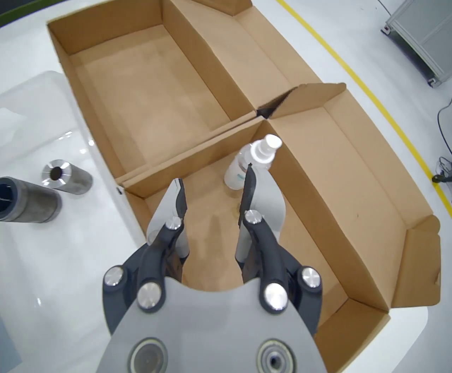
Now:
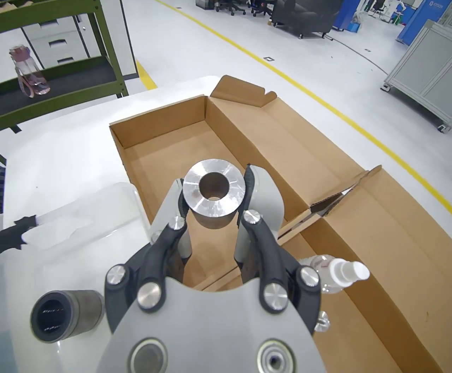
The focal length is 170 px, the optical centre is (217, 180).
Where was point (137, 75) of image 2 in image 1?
out of view
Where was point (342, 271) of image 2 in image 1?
[260, 148]
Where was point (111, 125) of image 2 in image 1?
[49, 24]
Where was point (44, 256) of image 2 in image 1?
out of view
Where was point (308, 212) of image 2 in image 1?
[253, 114]
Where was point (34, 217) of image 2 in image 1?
out of view
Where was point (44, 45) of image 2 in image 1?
out of view
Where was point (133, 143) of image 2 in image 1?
[79, 48]
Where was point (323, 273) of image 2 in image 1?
[249, 155]
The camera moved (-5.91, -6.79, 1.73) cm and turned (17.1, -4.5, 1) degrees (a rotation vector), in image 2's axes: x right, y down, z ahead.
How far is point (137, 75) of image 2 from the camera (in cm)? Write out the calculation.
Match in image 1: out of view, so can't triangulate
Estimated depth ≈ 164.1 cm
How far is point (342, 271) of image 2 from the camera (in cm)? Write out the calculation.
Match in image 1: (260, 148)
Lens distortion: too large to triangulate
Estimated depth ≈ 14.7 cm
